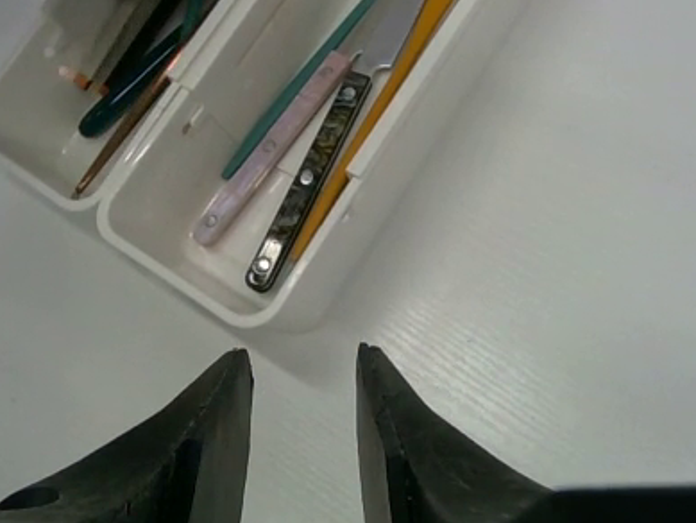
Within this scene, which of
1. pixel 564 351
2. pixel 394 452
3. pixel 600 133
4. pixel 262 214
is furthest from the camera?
pixel 262 214

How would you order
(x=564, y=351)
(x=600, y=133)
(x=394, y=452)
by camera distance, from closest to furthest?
(x=394, y=452)
(x=564, y=351)
(x=600, y=133)

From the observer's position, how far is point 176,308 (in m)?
0.34

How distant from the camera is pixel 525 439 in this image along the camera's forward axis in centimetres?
28.2

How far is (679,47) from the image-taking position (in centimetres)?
31.8

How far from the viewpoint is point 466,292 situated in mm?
307

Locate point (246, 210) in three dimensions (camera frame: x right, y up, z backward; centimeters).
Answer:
(-5.0, 2.5, -34.4)

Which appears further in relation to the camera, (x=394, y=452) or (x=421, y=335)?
(x=421, y=335)

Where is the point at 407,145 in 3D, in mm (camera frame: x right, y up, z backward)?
(25, 48, -300)

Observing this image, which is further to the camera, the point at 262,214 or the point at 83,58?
the point at 83,58

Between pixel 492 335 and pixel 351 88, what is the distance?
0.439 ft

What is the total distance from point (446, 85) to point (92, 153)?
0.20 meters

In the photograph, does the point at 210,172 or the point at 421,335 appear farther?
the point at 210,172

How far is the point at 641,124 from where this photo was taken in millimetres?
311

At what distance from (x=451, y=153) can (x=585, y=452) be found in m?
0.14

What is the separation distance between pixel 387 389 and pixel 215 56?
0.747 feet

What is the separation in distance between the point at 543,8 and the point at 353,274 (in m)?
0.16

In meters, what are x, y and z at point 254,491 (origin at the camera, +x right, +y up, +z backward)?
(-0.040, -0.099, -0.303)

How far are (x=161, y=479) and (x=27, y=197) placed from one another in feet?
1.15

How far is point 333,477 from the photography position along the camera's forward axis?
0.974 feet

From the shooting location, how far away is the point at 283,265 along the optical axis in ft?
1.07

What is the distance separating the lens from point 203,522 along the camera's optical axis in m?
0.09

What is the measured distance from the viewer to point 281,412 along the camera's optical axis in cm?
31.1
